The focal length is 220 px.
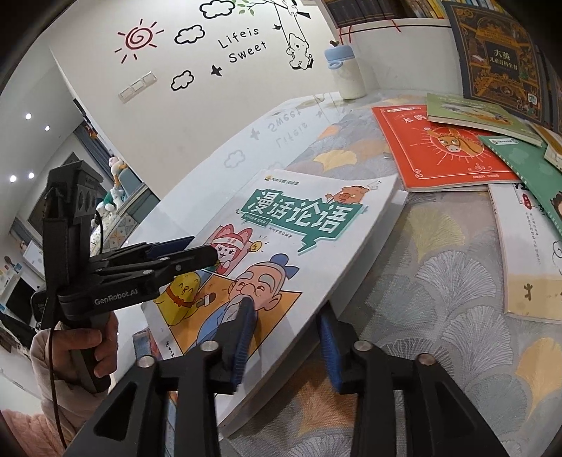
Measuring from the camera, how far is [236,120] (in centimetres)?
132.8

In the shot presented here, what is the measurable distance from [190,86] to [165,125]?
0.318 metres

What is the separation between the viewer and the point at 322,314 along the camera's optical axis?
104 millimetres

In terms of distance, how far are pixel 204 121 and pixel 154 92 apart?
0.424m

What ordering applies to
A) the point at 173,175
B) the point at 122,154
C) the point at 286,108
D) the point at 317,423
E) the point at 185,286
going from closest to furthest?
the point at 317,423, the point at 185,286, the point at 286,108, the point at 122,154, the point at 173,175

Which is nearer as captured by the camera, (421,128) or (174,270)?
(174,270)

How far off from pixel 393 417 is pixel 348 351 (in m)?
0.036

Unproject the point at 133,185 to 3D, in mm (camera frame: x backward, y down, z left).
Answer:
(-1272, -454, 1103)

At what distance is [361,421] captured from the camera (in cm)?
4.3

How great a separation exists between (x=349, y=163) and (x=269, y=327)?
181 mm

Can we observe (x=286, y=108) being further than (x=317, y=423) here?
Yes

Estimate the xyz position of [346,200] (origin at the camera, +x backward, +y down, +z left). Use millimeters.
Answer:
(-153, -35, -48)

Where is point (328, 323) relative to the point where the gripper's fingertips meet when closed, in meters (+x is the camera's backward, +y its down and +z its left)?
(0.034, -0.001, -0.020)

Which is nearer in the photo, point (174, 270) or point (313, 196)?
point (174, 270)

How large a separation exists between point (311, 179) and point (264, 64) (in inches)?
69.68

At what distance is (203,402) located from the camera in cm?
4.9

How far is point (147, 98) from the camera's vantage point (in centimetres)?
88.6

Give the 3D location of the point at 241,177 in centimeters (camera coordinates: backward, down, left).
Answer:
(-30.9, -10.5, 6.2)

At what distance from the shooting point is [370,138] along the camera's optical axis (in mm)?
227

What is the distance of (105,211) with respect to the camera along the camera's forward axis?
163.2 centimetres

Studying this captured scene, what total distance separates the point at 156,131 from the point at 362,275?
55.94 inches

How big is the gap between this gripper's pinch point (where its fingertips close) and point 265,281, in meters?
0.022

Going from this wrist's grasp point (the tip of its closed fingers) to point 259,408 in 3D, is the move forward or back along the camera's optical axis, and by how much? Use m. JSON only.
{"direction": "back", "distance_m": 0.022}

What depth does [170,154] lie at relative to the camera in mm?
1150

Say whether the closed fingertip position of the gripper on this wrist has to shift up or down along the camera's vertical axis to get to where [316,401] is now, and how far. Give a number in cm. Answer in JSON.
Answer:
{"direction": "down", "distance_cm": 5.2}

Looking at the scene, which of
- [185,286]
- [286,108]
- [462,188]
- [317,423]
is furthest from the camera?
[286,108]

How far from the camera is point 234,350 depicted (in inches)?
3.11
